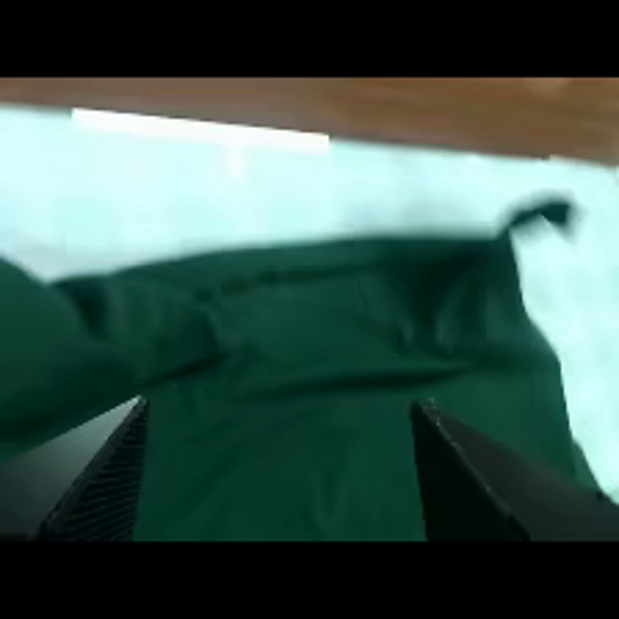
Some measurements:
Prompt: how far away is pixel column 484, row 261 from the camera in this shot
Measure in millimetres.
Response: ~600 mm

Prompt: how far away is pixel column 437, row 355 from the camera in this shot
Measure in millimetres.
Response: ~538 mm

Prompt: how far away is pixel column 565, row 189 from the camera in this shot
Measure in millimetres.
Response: ~737 mm

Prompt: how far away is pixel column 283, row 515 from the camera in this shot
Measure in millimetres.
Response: ~419 mm

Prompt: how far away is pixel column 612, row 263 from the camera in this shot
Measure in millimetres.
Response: ~750 mm

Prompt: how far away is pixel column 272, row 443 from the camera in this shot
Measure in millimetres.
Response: ~429 mm

